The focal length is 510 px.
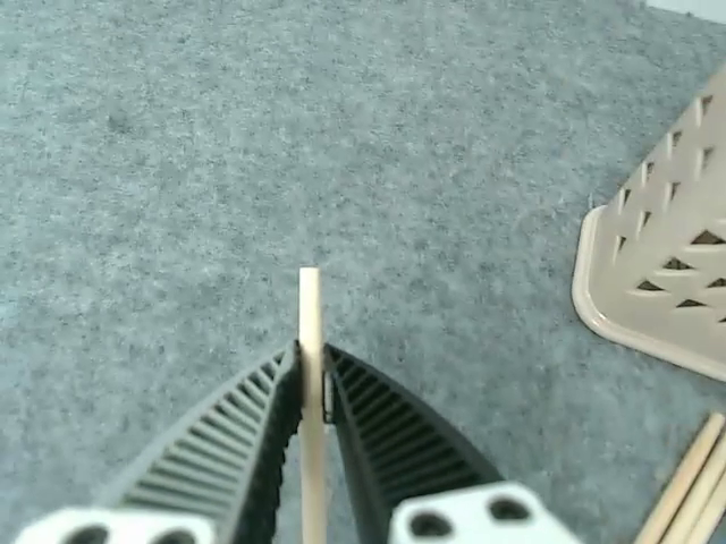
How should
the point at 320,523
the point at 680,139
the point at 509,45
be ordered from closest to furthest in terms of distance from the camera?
1. the point at 320,523
2. the point at 680,139
3. the point at 509,45

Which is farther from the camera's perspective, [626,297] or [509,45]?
[509,45]

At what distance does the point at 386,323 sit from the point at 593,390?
0.09m

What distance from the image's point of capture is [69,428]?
18.0cm

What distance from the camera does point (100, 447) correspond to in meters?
0.18

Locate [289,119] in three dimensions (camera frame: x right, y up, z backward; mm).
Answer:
(-36, 76, -252)

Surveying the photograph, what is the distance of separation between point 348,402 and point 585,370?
0.14 meters

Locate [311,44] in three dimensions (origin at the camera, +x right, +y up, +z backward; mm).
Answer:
(-28, 123, -276)

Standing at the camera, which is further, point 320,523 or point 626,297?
point 626,297

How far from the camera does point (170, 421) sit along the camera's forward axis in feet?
0.60

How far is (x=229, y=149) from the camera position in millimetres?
241

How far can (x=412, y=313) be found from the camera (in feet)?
0.70

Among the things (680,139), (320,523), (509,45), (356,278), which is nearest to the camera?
(320,523)

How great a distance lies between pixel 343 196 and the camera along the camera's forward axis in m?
0.24

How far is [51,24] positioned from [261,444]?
0.28 m

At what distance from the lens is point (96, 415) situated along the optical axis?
18.3 cm

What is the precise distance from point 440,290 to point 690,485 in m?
0.12

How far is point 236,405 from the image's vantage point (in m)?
0.10

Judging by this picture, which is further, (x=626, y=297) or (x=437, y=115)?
(x=437, y=115)

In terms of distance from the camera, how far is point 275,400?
0.10 metres

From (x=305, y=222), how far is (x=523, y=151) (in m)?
0.12

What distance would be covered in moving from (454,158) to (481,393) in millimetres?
116

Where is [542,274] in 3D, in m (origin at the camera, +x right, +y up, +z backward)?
(0.080, -0.001, -0.228)
